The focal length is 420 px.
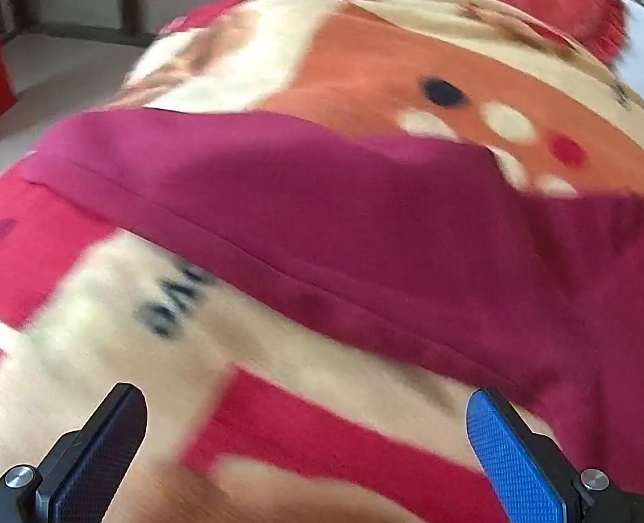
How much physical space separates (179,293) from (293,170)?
0.076 metres

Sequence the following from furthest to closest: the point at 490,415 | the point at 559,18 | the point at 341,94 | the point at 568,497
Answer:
the point at 559,18, the point at 341,94, the point at 490,415, the point at 568,497

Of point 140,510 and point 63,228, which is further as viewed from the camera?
point 63,228

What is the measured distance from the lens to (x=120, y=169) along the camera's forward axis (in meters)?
0.193

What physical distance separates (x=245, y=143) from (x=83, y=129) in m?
0.108

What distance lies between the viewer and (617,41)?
53.8 centimetres

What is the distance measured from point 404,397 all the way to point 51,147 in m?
0.238

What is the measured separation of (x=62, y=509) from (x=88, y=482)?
1.2 centimetres

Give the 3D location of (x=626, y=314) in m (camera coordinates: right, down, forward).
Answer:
(0.190, 0.030, 0.211)

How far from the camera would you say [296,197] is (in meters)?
0.190

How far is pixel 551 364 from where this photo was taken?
0.178 metres

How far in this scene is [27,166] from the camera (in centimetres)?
20.9

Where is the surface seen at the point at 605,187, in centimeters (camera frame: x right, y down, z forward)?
(20.9, -5.6, 25.6)

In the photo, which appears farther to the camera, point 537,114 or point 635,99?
point 635,99

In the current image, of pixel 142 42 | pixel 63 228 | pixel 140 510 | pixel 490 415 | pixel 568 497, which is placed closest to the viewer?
pixel 568 497

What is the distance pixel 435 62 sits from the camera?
29.3 centimetres

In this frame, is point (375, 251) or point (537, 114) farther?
point (537, 114)

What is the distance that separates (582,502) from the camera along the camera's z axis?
6.2cm

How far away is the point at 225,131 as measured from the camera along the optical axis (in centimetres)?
20.3

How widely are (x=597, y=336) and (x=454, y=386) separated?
0.096 meters

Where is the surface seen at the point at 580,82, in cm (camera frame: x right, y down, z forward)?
(24.1, -16.8, 31.3)

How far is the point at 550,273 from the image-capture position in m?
0.217

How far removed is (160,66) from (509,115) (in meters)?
0.292
